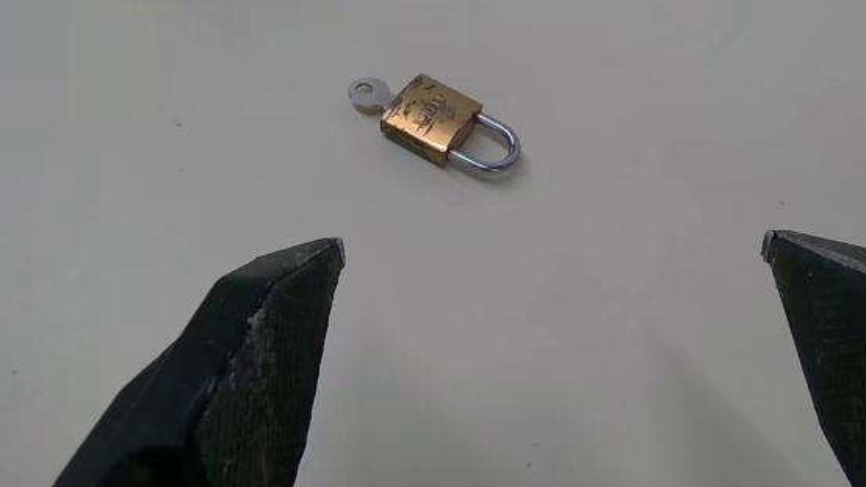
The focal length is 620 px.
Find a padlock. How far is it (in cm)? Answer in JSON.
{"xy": [429, 119], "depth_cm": 19.0}
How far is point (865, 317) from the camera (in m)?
0.075
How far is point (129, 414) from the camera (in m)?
0.059
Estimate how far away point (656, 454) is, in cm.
13.5
